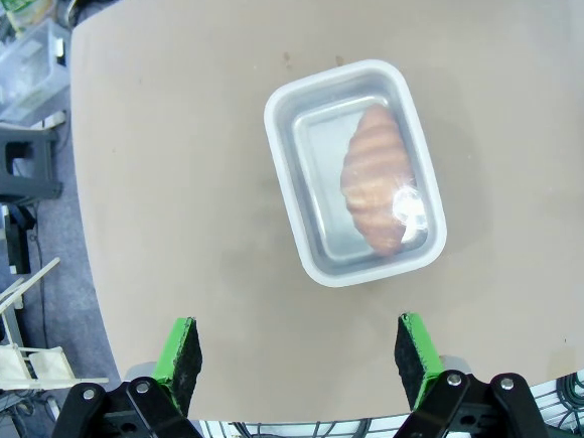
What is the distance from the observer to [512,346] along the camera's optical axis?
0.347m

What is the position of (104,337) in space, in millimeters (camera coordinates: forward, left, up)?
(1489, 877, -554)

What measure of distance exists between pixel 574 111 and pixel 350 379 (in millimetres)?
405

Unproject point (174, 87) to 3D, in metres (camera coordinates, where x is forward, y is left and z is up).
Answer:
(0.410, 0.142, 0.161)

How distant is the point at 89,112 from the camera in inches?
17.38

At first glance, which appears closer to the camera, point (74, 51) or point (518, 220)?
point (518, 220)

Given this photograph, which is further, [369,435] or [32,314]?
[32,314]

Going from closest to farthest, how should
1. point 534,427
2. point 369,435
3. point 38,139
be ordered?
point 534,427 → point 369,435 → point 38,139

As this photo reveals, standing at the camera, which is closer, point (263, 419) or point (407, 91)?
point (407, 91)

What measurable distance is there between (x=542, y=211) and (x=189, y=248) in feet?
1.328

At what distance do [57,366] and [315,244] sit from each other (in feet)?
5.056

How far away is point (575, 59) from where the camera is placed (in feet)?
1.004

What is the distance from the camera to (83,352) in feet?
5.018

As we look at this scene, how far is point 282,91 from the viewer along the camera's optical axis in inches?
12.87

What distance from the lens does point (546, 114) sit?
12.71 inches

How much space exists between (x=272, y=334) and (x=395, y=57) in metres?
0.337

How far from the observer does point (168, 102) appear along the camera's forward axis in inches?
16.26

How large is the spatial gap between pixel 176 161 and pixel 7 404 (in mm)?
2278

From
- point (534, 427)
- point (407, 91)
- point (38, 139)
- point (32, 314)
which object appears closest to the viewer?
point (534, 427)

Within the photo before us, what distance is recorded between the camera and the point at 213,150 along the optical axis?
40.5 cm

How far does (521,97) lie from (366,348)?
328 mm

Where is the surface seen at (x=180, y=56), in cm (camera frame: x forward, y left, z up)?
(40.6, 13.6, 20.0)

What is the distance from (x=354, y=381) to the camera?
388mm
